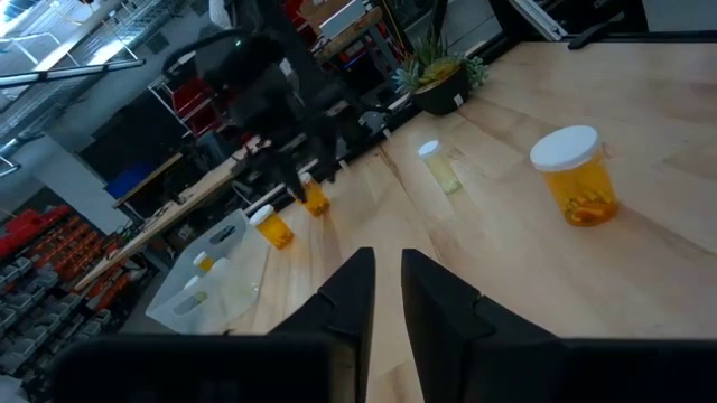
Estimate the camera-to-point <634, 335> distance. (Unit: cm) 20.3
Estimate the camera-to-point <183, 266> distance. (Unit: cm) 62.2
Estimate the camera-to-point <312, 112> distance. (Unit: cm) 43.5
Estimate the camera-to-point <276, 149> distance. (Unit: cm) 46.0
